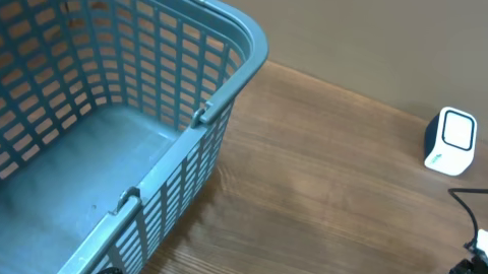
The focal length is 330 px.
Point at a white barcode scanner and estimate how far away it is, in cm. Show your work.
Location: (451, 131)
Edge pixels: (446, 173), (453, 108)
Size in the image = √((453 − 446)² + (173 − 108)²) = 65 px
Real size ≈ 14.4 cm
Distance from the camera = focal length × real size ÷ size in the image = 330 × 14.4 ÷ 65 = 73.1 cm
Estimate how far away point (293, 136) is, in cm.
68.6
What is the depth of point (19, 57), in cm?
40.5
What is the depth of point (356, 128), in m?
0.743
